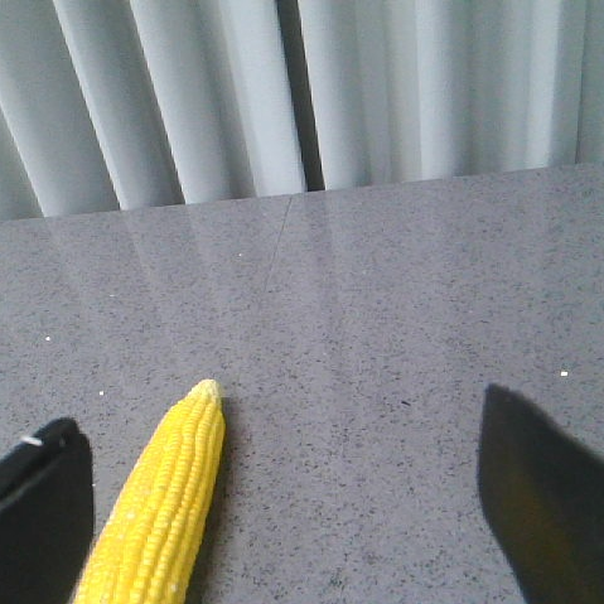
distance from camera to the corn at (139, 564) (cm)? Just the number.
29.6
If you want to line up with the corn, is it a left or a right move?
left
